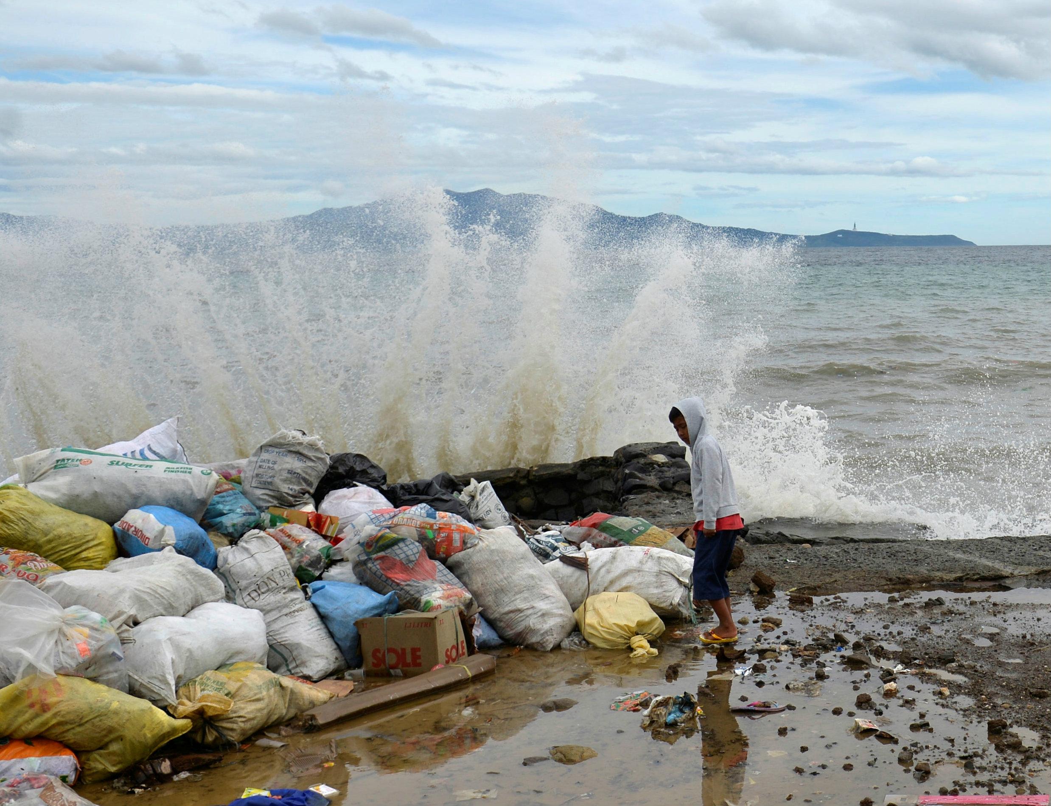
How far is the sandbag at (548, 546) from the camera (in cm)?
576.2
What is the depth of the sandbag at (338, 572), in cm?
493.8
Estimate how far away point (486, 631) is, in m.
4.793
